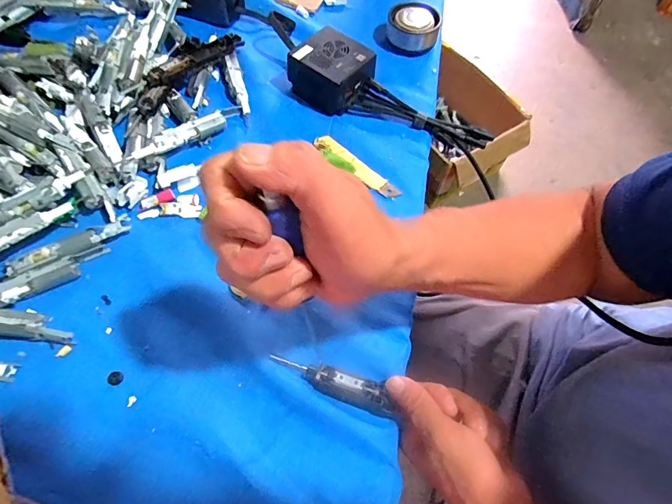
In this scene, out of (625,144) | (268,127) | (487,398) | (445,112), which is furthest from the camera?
(625,144)

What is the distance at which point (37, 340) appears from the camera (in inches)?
13.09

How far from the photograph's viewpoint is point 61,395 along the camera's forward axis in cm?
31.5

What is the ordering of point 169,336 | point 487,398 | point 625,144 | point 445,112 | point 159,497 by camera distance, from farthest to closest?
point 625,144
point 445,112
point 487,398
point 169,336
point 159,497

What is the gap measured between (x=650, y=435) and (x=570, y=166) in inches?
51.96

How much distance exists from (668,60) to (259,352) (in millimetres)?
1912

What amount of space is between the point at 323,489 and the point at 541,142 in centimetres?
139.1

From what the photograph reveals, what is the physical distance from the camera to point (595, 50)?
1.575m

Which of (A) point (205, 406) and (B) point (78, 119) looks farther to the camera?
(B) point (78, 119)

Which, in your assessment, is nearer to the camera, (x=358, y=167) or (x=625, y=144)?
(x=358, y=167)

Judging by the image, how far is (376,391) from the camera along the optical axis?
0.317m

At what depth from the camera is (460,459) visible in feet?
0.910

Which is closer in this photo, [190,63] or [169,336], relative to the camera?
[169,336]

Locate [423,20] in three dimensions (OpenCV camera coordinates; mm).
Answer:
(112, -297, 520)

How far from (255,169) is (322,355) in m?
0.212

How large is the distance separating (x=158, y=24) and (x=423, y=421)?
1.709 feet

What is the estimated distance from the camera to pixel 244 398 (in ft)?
1.047

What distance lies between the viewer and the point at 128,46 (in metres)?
0.452

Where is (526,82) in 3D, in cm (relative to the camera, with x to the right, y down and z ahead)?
(64.8, -57.4, 137.7)

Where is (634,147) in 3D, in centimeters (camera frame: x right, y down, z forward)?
(101.6, -35.5, 138.1)

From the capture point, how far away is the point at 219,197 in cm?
17.8

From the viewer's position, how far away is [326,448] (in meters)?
0.304

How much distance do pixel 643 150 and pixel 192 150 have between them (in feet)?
5.085
